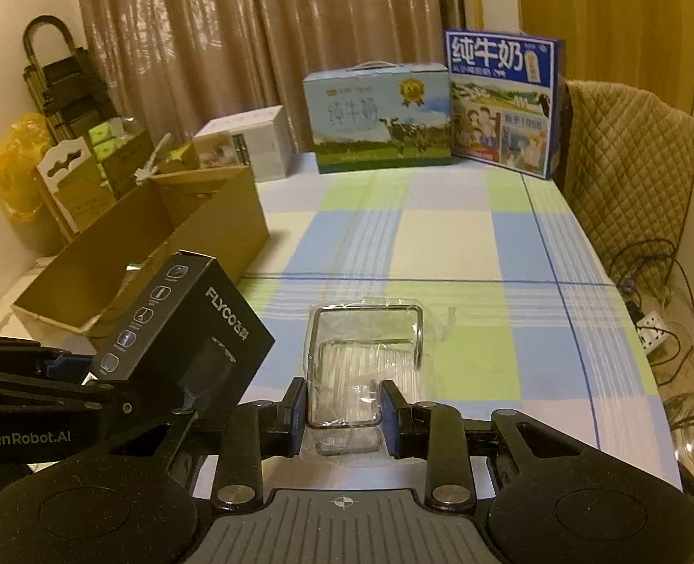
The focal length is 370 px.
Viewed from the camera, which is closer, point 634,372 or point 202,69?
point 634,372

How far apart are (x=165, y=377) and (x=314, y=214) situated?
0.477m

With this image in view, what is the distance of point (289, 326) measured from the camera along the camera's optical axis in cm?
41.8

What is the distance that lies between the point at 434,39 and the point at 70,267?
4.707ft

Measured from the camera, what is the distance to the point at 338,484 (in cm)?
24.7

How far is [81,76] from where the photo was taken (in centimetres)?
135.0

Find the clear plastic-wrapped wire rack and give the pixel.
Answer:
(366, 353)

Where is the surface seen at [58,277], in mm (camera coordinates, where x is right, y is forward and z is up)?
(-396, 388, 12)

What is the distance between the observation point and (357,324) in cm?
15.5

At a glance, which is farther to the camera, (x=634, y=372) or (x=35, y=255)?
(x=35, y=255)

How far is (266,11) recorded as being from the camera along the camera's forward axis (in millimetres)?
1199

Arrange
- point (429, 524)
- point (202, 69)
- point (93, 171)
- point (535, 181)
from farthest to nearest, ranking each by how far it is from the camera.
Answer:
point (202, 69) > point (93, 171) > point (535, 181) > point (429, 524)

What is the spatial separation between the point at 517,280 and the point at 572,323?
0.305 ft

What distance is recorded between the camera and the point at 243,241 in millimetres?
496

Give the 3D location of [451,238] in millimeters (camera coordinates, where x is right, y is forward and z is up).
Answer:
(150, 508, 63)

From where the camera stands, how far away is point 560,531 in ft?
0.133

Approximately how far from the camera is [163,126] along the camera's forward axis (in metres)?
1.640

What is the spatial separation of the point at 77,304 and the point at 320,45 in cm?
140.6
